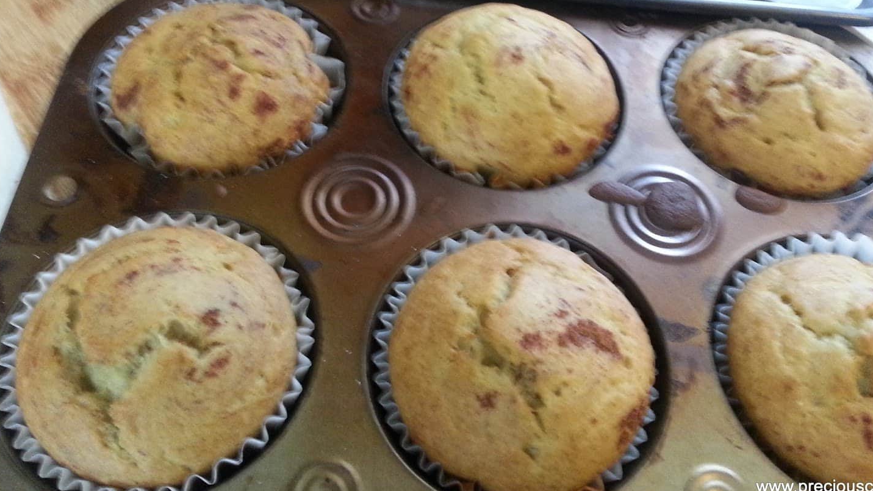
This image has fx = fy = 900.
Operator: 0.04m: is the white paper cupcake liner near (194, 479) wider than that? Write 1 for yes and 0 for no.
Robot: 1
Operator: Judging by the image, how wide do you think the muffin near (157, 357) is? In m, please. No need to be exact. Tell me briefly.
Robot: Looks like 0.06m.
Operator: What's the distance to the muffin near (157, 357) from the camera position? In m, please. No need to be exact. Answer in a sentence.
Robot: I'd estimate 0.19m.
